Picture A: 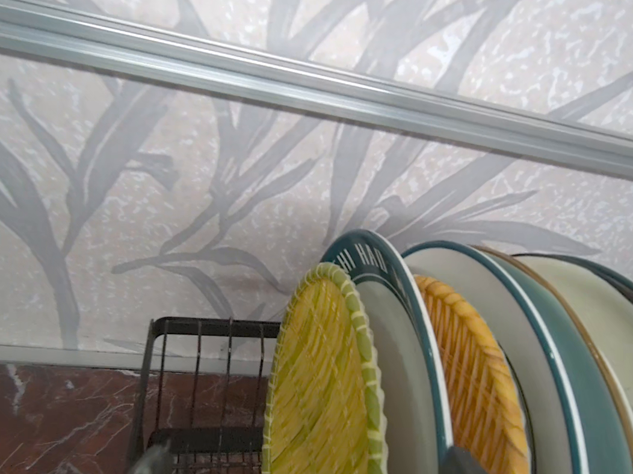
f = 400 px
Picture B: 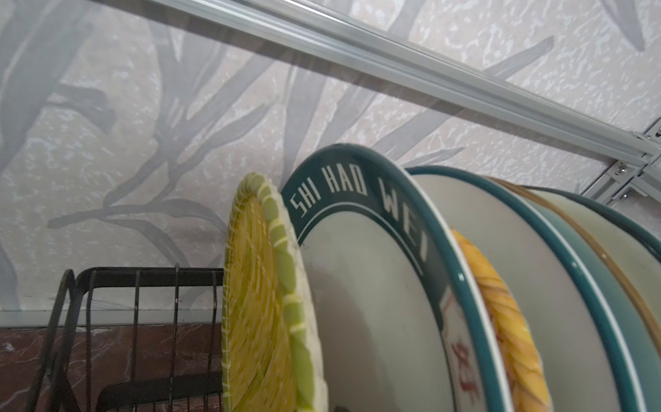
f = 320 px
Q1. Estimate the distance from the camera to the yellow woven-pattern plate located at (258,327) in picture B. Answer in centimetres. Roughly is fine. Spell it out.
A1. Seventeen centimetres

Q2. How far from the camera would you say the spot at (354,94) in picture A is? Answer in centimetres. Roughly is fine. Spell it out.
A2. Thirty-four centimetres

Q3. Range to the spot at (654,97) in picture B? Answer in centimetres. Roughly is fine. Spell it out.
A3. Forty-seven centimetres

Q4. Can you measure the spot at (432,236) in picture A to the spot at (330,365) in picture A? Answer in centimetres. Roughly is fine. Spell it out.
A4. Thirty-two centimetres

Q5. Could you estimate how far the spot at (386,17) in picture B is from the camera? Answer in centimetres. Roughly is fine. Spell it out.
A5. Thirty-one centimetres

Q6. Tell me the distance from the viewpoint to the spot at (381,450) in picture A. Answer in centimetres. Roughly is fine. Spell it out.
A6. Fifteen centimetres

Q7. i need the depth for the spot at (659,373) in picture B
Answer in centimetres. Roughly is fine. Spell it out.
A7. Ten centimetres

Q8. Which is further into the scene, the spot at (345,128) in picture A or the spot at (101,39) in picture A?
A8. The spot at (345,128) in picture A

